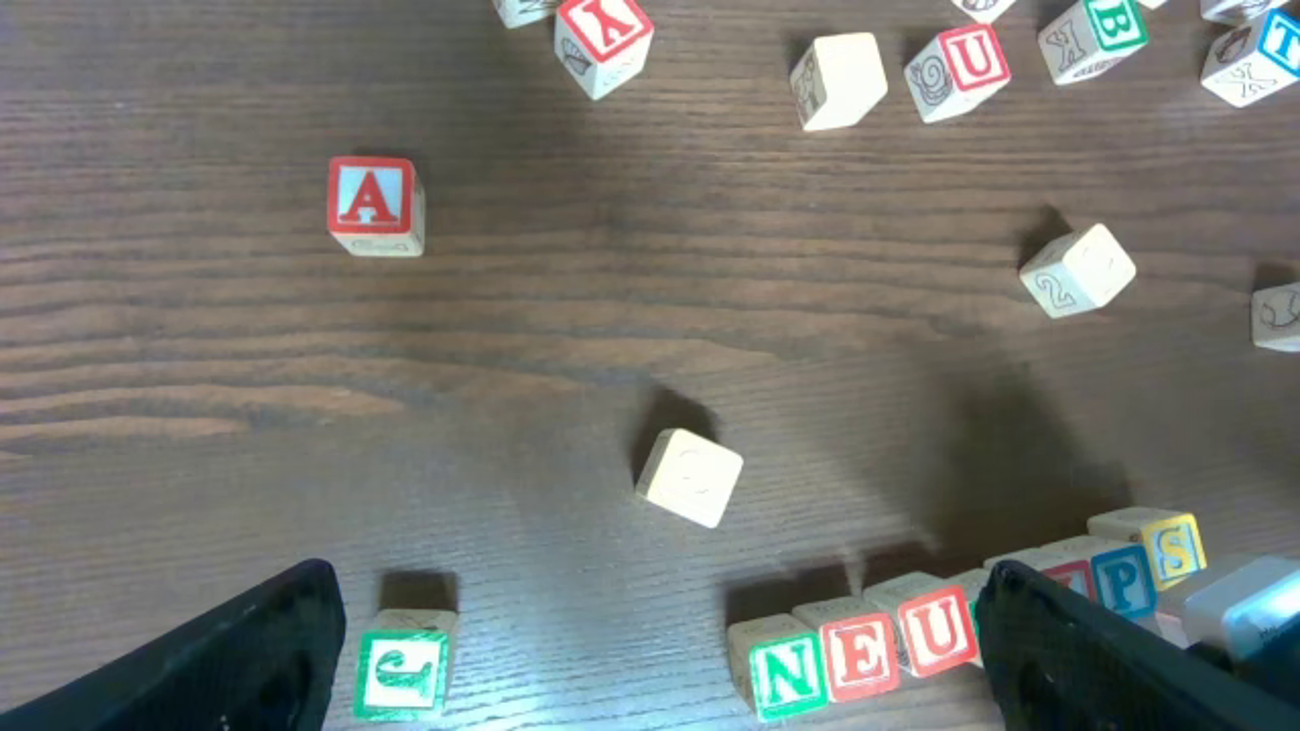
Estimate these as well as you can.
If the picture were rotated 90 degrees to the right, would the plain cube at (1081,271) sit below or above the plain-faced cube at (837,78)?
Below
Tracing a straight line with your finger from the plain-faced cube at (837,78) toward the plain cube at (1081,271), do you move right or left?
Right
